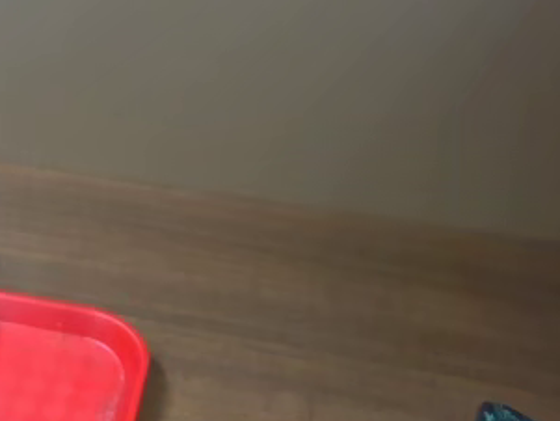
Need to know the nearer one: the surface at 495,25 or the surface at 32,278. Answer in a sentence.
For the surface at 495,25 versus the surface at 32,278, closer to the camera is the surface at 32,278.
Need to know the nearer one: the surface at 177,177 or the surface at 361,319. Answer in a sentence.
For the surface at 177,177 versus the surface at 361,319, closer to the camera is the surface at 361,319.
Is distance camera to the surface at 181,226 smaller than 40 inches?
Yes.
Tell me the distance from the camera to the surface at 434,13. Roughly is fine. Answer in a sentence.
The surface at 434,13 is at a depth of 22 inches.
Distance of the surface at 391,114 from the lens? Roughly is fine. Answer in a sentence.
The distance between the camera and the surface at 391,114 comes out to 23 inches.
What's the length of the vector from the surface at 181,226 to the surface at 391,114? Roughly is fine. Answer in a sentence.
The distance of the surface at 181,226 from the surface at 391,114 is about 9 inches.
